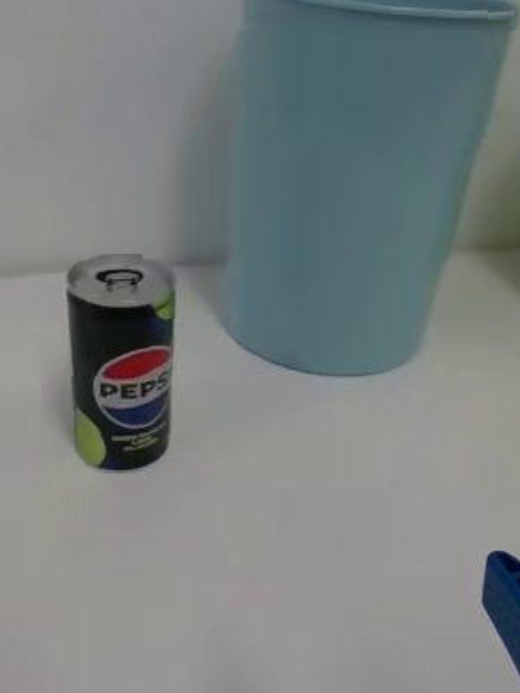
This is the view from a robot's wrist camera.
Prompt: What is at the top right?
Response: a light blue bin

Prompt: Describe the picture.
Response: A black Pepsi can stands on a white surface next to a light blue bin, with part of a blue gripper showing at the lower right edge.

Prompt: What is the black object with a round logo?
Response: It is a Pepsi can.

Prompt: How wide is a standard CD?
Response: A standard CD is 12 centimeters across.

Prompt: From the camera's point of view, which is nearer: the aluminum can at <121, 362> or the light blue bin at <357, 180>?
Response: the aluminum can

